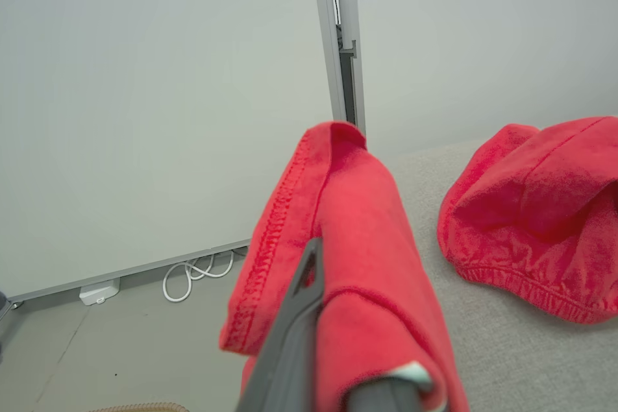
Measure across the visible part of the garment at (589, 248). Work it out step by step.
Real size ≈ 13.2 cm
Edges: (558, 125), (607, 318)
Apparent size = √((607 − 558)² + (318 − 125)²) = 199 px
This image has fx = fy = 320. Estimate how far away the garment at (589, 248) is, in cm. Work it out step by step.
Distance = focal length × real size ÷ apparent size = 320 × 13.2 ÷ 199 = 21.2 cm
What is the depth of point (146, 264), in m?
0.834
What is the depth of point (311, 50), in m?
0.634
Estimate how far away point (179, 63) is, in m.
0.599
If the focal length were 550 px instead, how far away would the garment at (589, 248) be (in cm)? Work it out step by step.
Distance = focal length × real size ÷ apparent size = 550 × 13.2 ÷ 199 = 36.5 cm
